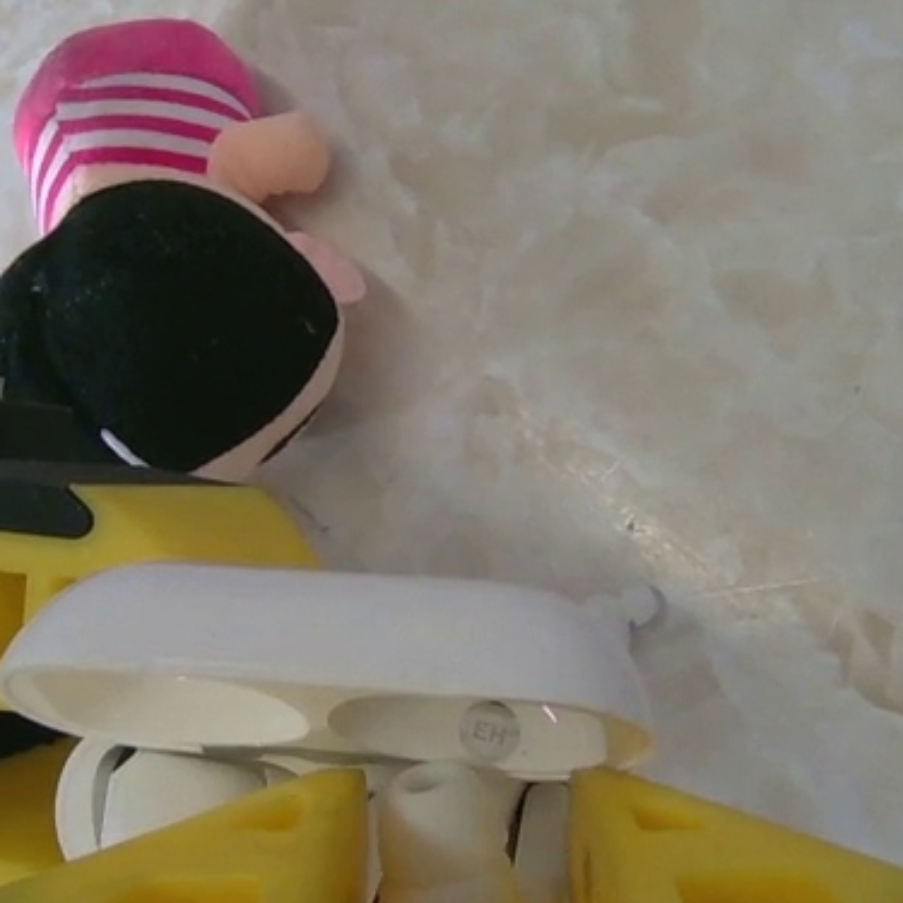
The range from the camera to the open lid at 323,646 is 7.9 centimeters.
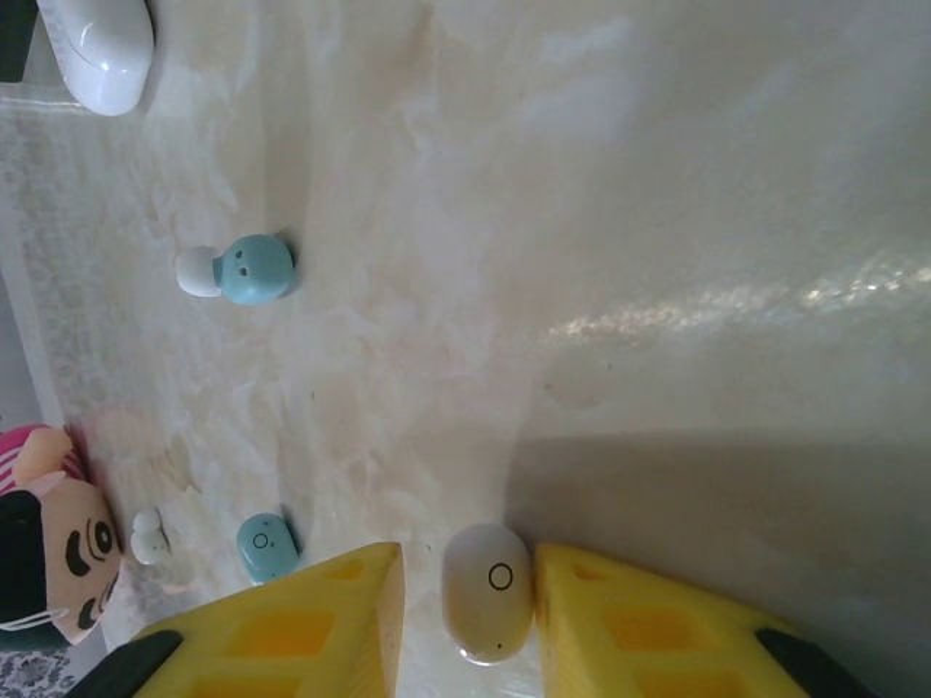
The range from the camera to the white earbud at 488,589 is 8.9 centimeters.
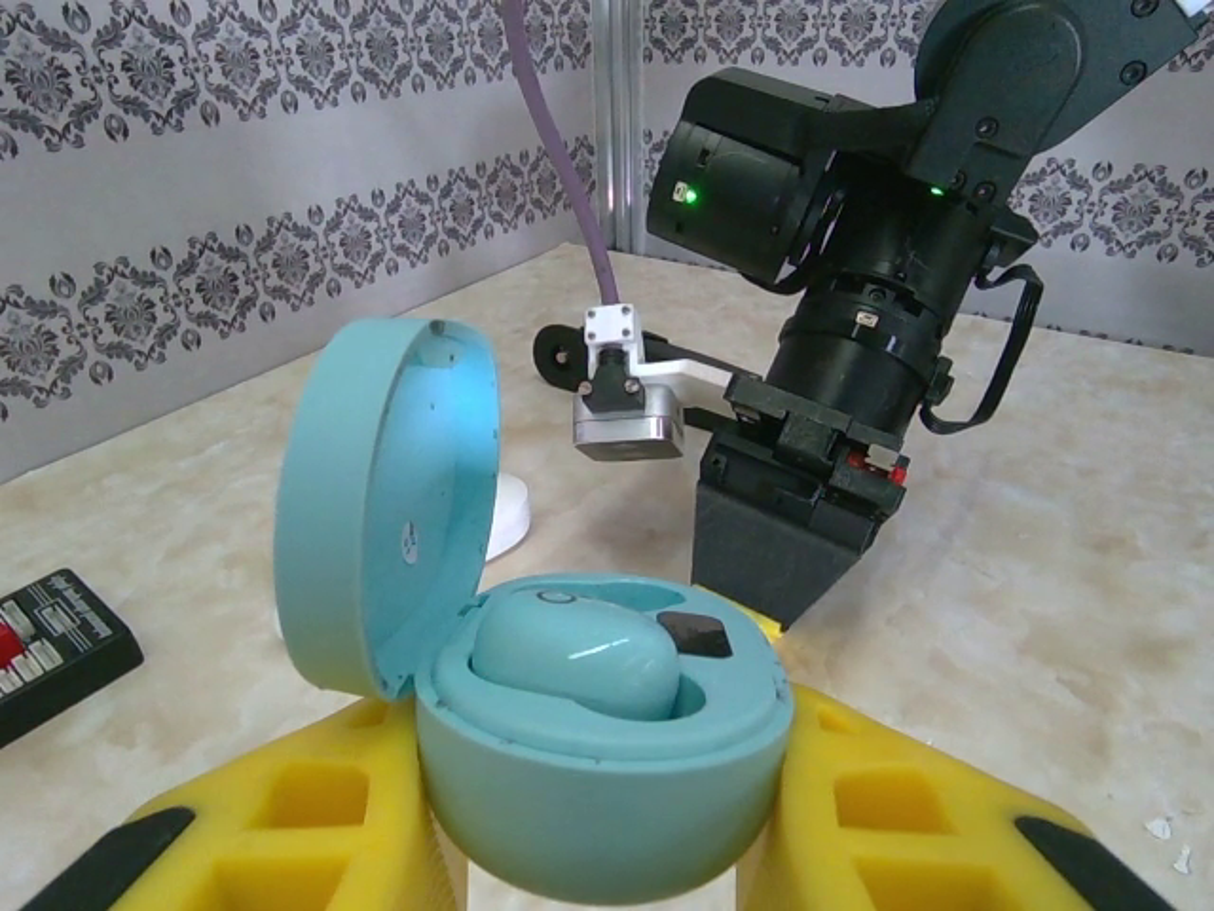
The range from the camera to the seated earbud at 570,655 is 7.1 centimeters.
